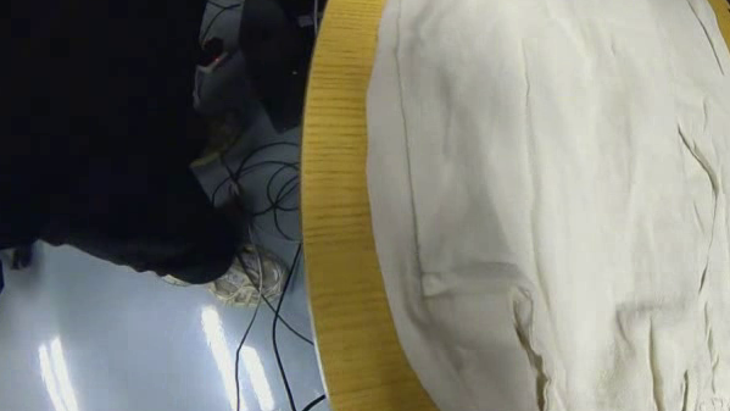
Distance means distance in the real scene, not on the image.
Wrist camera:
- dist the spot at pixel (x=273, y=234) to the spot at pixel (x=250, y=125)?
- That's roughly 0.337 m.
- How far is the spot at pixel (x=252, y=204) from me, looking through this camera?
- The depth is 0.966 m.
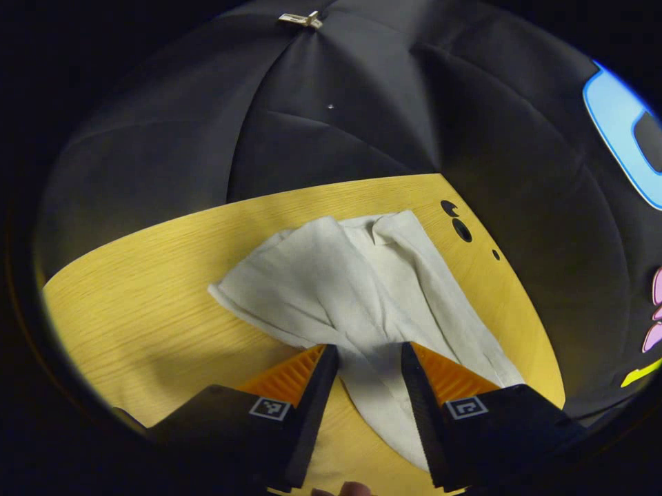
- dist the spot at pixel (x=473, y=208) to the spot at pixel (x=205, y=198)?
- That's roughly 0.636 m.
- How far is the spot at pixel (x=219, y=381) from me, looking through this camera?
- The depth is 0.104 m.
